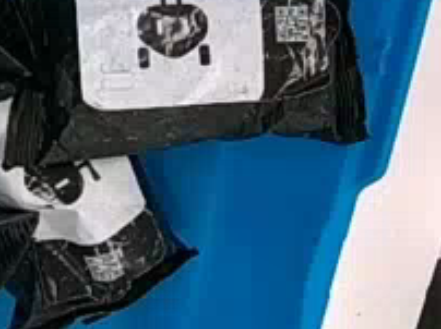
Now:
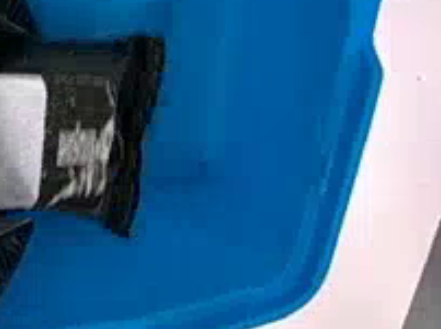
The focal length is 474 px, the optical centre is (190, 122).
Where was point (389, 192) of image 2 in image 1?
out of view
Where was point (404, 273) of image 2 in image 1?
out of view
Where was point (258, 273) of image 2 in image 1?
out of view
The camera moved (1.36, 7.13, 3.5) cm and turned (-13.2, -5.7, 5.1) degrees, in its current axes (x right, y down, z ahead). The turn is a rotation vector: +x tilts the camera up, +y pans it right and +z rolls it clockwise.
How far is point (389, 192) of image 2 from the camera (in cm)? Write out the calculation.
Match in image 1: out of view, so can't triangulate
Depth ≈ 32.4 cm
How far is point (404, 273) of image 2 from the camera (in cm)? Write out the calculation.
Match in image 1: out of view, so can't triangulate
Depth ≈ 37.3 cm
